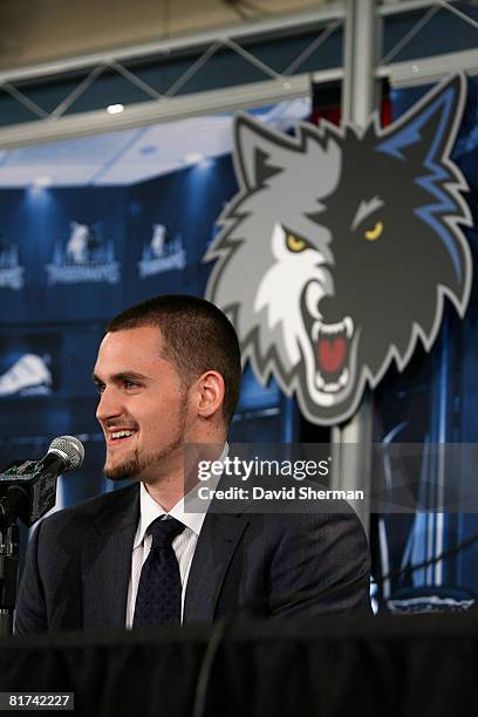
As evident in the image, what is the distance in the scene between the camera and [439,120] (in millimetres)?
8386

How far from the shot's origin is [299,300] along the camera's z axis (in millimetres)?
8667

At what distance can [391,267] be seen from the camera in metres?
8.41

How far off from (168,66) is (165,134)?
16.7 inches

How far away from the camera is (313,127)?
8804mm

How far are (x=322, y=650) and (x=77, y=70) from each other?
861cm

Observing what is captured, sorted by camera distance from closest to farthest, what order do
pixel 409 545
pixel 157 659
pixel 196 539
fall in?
pixel 157 659
pixel 196 539
pixel 409 545

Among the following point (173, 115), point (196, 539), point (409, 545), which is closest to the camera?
point (196, 539)

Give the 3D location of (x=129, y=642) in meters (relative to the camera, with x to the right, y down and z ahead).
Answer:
(-0.08, 0.22, 1.84)

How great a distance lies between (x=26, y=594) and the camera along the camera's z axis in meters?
4.05

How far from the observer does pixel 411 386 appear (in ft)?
27.3

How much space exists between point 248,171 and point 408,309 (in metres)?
1.05

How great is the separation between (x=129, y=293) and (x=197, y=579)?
570cm

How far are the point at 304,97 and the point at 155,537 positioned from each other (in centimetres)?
530

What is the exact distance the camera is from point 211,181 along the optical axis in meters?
9.32

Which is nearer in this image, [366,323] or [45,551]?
[45,551]

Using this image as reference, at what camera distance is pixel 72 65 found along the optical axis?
10050 mm

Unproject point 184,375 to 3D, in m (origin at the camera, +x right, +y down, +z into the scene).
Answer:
(-0.10, 0.03, 4.25)

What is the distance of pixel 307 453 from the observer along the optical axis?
164 inches

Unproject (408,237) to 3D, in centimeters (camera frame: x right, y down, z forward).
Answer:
(60, -43, 838)

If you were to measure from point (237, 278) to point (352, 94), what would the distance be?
83 cm

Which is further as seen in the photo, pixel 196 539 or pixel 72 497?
pixel 72 497
